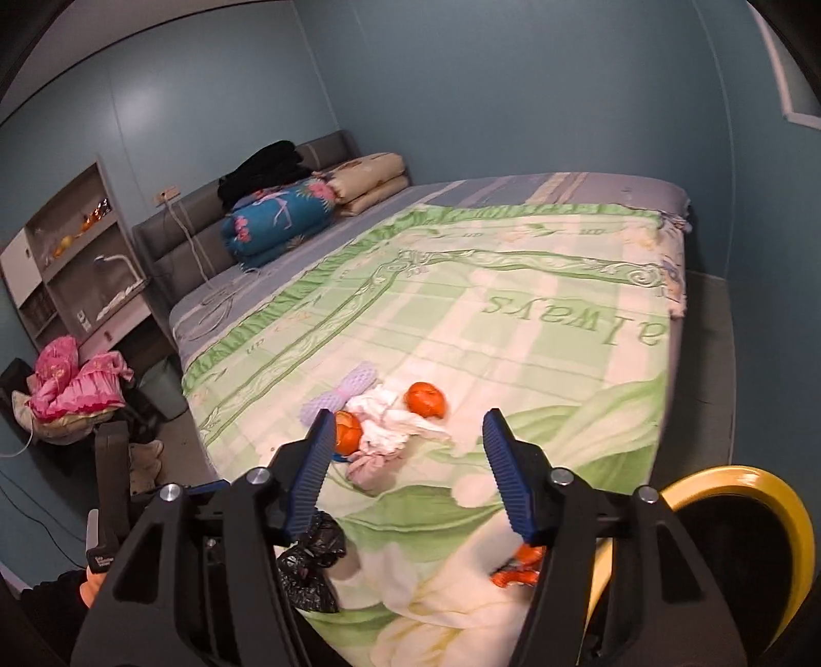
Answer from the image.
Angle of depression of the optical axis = 33°
